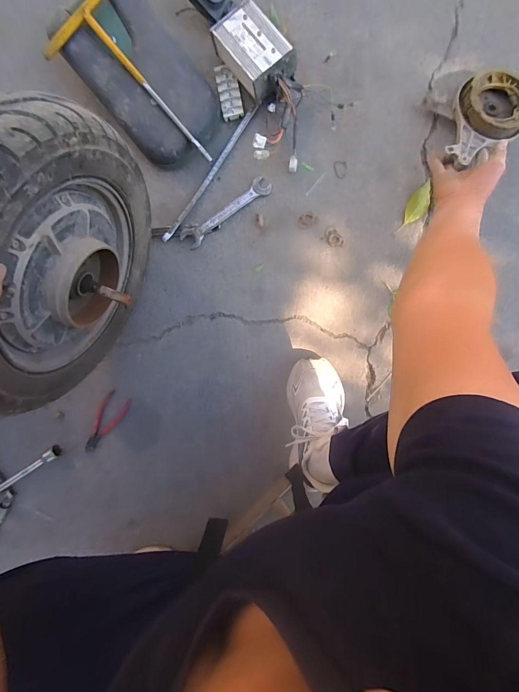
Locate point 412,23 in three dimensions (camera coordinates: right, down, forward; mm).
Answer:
(259, -548, 570)

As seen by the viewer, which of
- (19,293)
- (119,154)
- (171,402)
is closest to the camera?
(19,293)

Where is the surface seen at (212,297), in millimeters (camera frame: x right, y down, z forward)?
(-93, -95, 657)

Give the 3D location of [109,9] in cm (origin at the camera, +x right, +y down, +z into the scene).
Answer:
(-23.3, -52.3, 52.2)

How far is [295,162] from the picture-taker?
0.596m

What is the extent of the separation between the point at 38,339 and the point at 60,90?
491mm

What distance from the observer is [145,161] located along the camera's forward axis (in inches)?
24.57

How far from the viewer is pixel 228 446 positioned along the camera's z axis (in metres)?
0.699

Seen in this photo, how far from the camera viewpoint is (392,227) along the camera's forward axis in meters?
0.620

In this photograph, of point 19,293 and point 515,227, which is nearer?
point 19,293

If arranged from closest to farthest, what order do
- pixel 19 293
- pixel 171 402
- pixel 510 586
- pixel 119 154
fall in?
pixel 510 586
pixel 19 293
pixel 119 154
pixel 171 402

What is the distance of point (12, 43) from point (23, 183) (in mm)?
558

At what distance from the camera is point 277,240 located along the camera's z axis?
62.9cm

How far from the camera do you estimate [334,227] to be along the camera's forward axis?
620 millimetres

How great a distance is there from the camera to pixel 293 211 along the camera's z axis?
2.024 ft

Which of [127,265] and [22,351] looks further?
[127,265]

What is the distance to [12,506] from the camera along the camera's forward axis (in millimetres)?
718

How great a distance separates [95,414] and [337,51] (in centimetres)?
81.4

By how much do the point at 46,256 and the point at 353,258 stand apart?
48.8cm

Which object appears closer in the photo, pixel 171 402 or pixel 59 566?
pixel 59 566

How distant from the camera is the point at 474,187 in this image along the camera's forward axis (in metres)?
0.476

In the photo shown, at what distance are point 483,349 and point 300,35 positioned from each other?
632 millimetres

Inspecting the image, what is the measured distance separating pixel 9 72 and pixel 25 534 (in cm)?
92.0
